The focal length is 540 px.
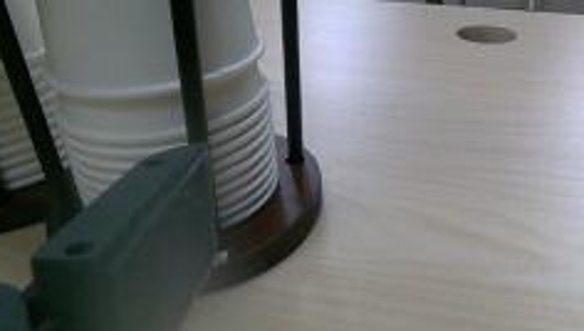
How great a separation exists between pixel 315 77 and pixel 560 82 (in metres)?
0.161

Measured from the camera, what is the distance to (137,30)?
16.6 centimetres

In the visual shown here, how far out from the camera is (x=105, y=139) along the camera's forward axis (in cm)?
18.2

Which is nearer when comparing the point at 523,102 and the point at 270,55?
the point at 523,102

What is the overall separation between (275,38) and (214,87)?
0.880 feet

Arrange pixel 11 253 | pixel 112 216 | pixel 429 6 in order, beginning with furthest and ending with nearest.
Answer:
pixel 429 6, pixel 11 253, pixel 112 216

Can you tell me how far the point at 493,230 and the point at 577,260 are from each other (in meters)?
0.033

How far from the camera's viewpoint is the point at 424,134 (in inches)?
10.99

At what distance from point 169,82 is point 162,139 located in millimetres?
19

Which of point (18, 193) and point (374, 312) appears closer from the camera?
point (374, 312)

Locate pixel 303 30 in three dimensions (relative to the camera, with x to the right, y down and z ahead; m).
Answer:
(0.010, -0.114, 0.451)

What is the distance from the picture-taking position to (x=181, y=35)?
0.156m

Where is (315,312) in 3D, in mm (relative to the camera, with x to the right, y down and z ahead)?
(8, 48, 181)

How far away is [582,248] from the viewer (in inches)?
7.53

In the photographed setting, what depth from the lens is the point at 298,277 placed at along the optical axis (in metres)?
0.196

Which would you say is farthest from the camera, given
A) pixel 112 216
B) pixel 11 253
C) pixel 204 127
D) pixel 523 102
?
pixel 523 102

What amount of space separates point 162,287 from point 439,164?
0.192 m

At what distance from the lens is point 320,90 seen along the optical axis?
1.121ft

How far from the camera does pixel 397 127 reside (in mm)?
289

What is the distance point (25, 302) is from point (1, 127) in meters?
0.182

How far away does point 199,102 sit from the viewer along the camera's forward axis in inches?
6.56

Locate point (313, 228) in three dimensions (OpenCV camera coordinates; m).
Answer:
(0.009, 0.025, 0.219)

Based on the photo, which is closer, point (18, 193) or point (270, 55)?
point (18, 193)
